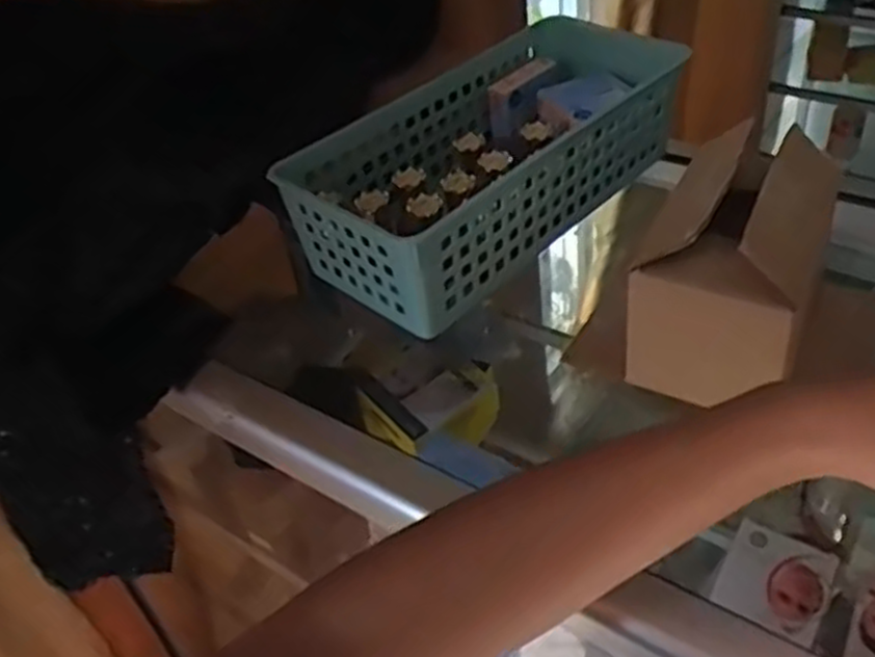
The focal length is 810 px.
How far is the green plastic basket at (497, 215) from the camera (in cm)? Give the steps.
Edges: (306, 258), (690, 51)
True size ~ 30.8 cm
Size in pixels = sqrt((690 - 306)**2 + (258 - 51)**2) = 436 px
Distance = focal length * true size / size in pixels = 810 * 30.8 / 436 = 57.2 cm
